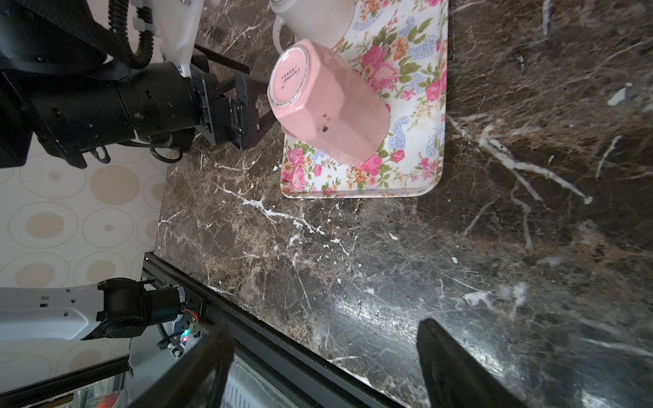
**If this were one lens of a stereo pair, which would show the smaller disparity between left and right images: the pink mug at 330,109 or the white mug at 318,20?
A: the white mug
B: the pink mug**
A

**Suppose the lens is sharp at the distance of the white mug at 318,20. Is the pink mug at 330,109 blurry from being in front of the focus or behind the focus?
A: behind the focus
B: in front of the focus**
B

